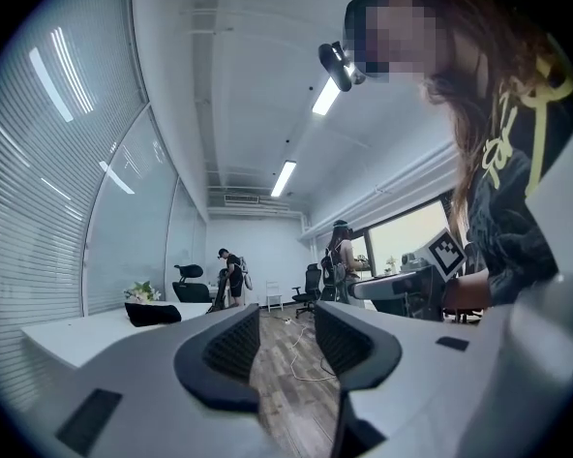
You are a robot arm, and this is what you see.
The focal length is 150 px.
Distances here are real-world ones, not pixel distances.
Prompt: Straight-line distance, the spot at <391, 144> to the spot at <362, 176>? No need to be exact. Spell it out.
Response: Eighty-two centimetres

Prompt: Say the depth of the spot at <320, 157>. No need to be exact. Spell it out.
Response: Two hundred ninety-five centimetres

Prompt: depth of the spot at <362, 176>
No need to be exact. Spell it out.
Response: Two hundred sixty-four centimetres

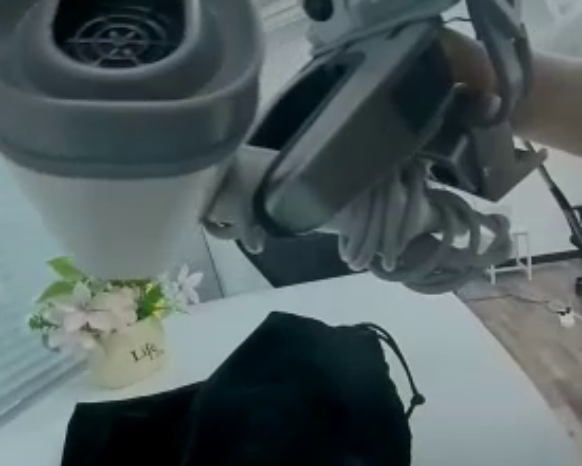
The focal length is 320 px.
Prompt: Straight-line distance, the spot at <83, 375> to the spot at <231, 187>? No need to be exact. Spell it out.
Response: Forty-nine centimetres

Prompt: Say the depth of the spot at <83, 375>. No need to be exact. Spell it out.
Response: Forty-two centimetres

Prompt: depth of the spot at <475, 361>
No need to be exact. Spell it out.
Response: Twenty-eight centimetres

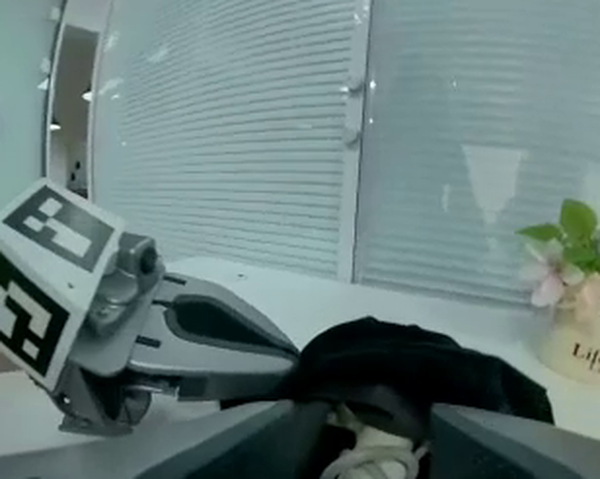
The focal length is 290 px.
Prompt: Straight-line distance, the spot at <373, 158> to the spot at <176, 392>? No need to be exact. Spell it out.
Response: Forty-eight centimetres

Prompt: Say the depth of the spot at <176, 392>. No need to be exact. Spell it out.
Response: Fifteen centimetres

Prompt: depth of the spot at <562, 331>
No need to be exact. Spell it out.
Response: Twenty-three centimetres

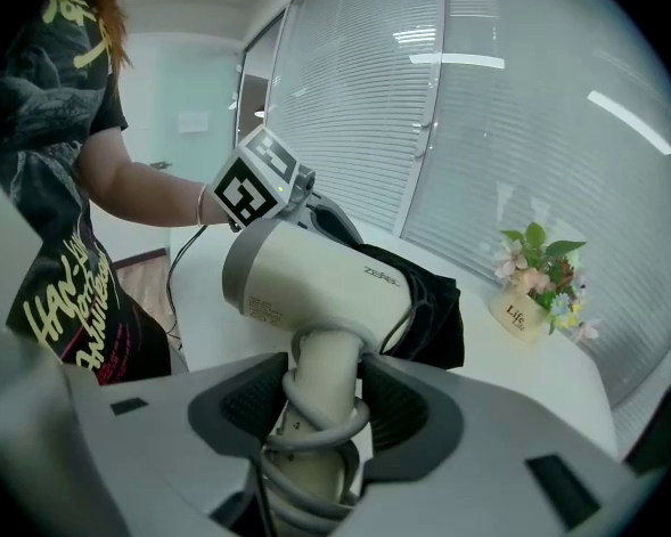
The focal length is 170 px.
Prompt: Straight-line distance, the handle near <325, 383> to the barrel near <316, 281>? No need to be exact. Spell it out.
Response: Five centimetres

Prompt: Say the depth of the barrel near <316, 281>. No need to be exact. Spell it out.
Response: Nine centimetres

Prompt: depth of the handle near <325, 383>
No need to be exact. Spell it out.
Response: Seven centimetres

